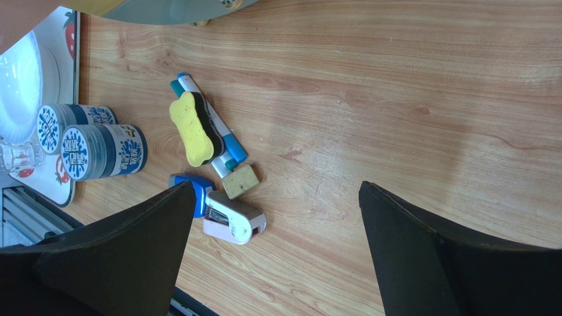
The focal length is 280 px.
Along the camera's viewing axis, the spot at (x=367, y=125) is 22.4cm out.
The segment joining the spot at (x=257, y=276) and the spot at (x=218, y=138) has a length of 14.6cm.
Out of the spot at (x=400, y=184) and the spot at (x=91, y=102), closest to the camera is the spot at (x=400, y=184).
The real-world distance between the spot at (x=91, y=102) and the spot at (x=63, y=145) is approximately 11.4cm.
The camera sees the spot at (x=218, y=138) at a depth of 27.5cm.
